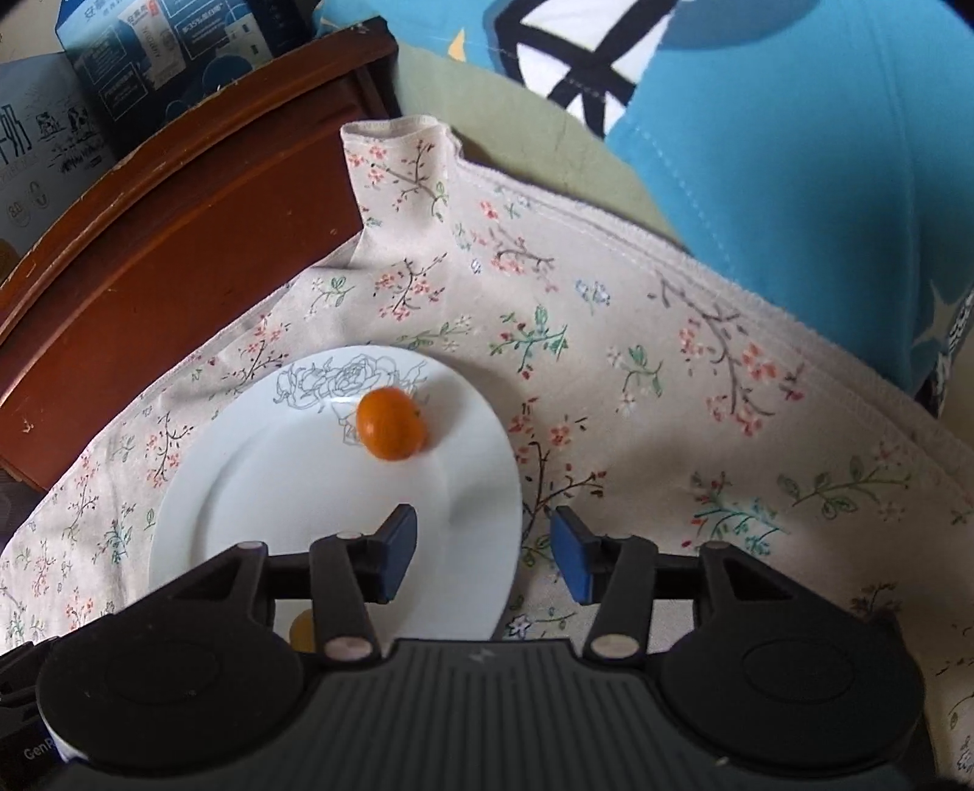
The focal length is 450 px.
Against the cloth near column 670, row 365, is the cabinet near column 183, row 232 positioned right or left in this shot?
Answer:
left
In terms of the image's left and right, which way does the small orange fruit near column 391, row 425 go to reach the cloth near column 670, row 365?
Answer:
right
When the small orange fruit near column 391, row 425 is moved to the plate near column 244, row 499, does it go right or left in the photo?
Answer:
left
Which direction in the image, down or up, should the plate near column 244, row 499 be moved toward the cabinet near column 183, row 232?
Answer:
up
If someone dragged the cabinet near column 183, row 232 to the cloth near column 670, row 365, would that drag bring the object closer to the camera or farther from it?
Answer:
closer
Picture-wise, does getting the cabinet near column 183, row 232 to the cloth near column 670, row 365 require moving it down or up?
Answer:
down
